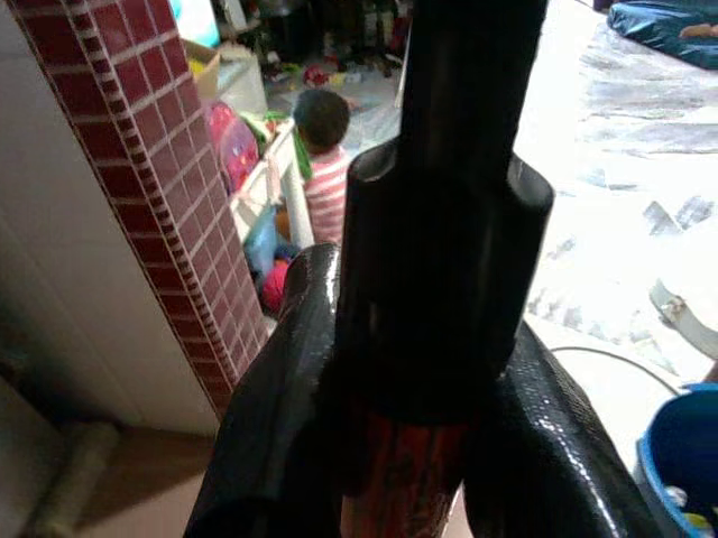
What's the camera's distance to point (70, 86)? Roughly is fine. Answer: Approx. 18 inches
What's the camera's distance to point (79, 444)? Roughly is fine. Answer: Approx. 33 inches
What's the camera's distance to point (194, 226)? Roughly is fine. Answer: Approx. 24 inches
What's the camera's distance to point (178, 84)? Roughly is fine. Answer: Approx. 22 inches
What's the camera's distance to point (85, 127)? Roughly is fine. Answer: Approx. 19 inches
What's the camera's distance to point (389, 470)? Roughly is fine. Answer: Approx. 3 inches
